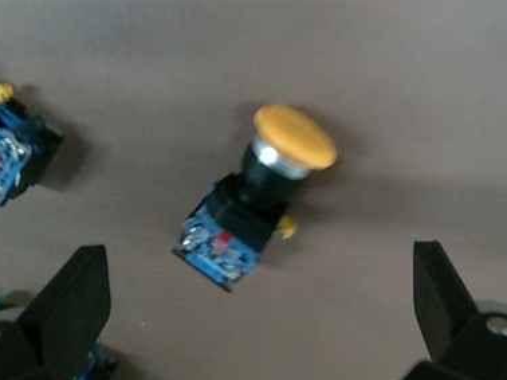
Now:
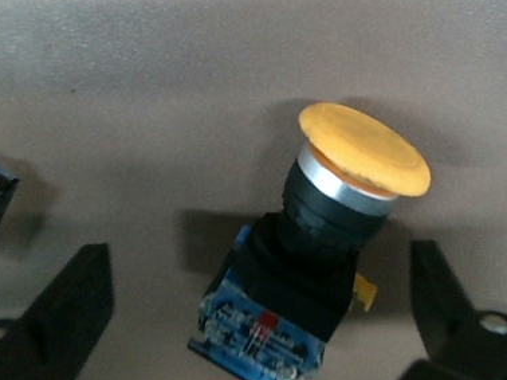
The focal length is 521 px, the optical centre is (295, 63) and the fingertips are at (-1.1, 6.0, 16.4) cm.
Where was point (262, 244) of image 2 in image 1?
[225, 191]
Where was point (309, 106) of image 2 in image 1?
[262, 107]
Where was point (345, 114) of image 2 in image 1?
[286, 117]
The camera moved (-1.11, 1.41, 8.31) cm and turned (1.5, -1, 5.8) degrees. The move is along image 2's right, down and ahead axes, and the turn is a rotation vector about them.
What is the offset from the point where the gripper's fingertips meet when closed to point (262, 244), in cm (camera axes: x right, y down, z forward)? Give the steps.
Match in image 1: (225, 191)
Lens distortion: small
Corrected for the turn = (225, 191) rotated by (-1.5, 1, -5.8) degrees = (248, 211)
Shift in y = 211 - 244 = -33 px
Pixels from centre = 211 - 63 = 148 px
Depth = (focal length × move down - pixels from centre × move ahead) / shift = (521 × 1.41 - 148 × 8.31) / (-33) = (734.61 - 1229.88) / (-33) = -495.27 / (-33) = 15.0 cm
Right of the camera = (x - centre x) × depth / focal length = (262 - 295) × 15.0 / 521 = -1.0 cm
Down from the camera = (y - centre y) × depth / focal length = (244 - 63) × 15.0 / 521 = 5.2 cm
Offset = (right, down, depth) - fingertips = (-1.0, 5.2, 15.0) - (-1.1, 6.0, 16.4) = (0.1, -0.8, -1.4) cm
Between the fingers? yes
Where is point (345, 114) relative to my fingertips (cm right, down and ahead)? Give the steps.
Match in image 1: (286, 117)
Lens distortion: small
Corrected for the turn = (286, 117) rotated by (-1.5, 1, -5.8) degrees = (301, 131)
Shift in x = 301 - 345 = -44 px
Pixels from centre = 301 - 295 = 6 px
Depth = (focal length × move right - pixels from centre × move ahead) / shift = (521 × (-1.11) - 6 × 8.31) / (-44) = (-578.31 - 49.86) / (-44) = -628.17 / (-44) = 14.3 cm
Right of the camera = (x - centre x) × depth / focal length = (345 - 295) × 14.3 / 521 = 1.4 cm
Down from the camera = (y - centre y) × depth / focal length = (114 - 63) × 14.3 / 521 = 1.4 cm
Offset = (right, down, depth) - fingertips = (1.4, 1.4, 14.3) - (-1.1, 6.0, 16.4) = (2.5, -4.6, -2.1) cm
Between the fingers? no
